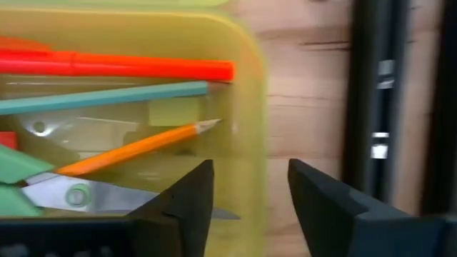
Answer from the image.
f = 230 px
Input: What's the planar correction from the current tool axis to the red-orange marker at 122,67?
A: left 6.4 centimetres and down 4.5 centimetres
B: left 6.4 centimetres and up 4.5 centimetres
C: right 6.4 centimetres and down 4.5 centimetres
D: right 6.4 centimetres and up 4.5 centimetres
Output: B
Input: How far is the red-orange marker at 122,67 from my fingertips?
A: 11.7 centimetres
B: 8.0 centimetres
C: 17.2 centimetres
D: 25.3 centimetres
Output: B
